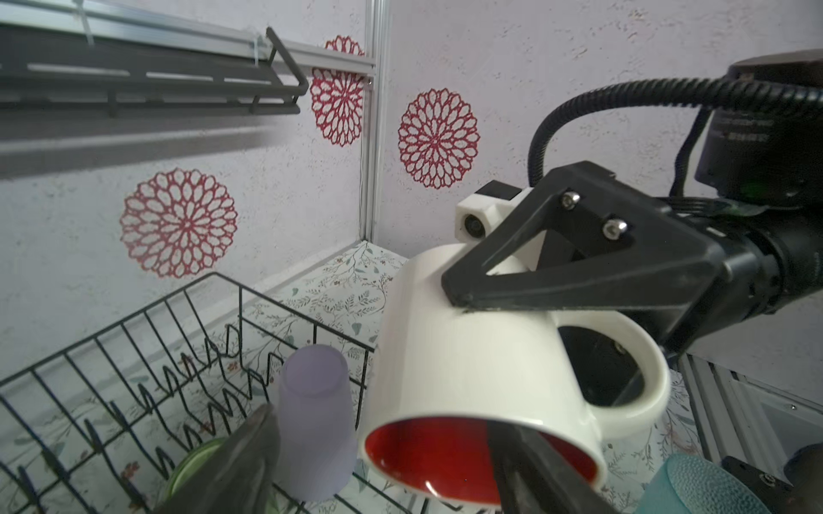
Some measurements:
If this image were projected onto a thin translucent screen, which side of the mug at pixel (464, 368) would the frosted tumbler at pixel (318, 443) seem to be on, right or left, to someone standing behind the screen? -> right
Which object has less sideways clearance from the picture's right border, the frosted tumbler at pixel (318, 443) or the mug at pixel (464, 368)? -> the mug
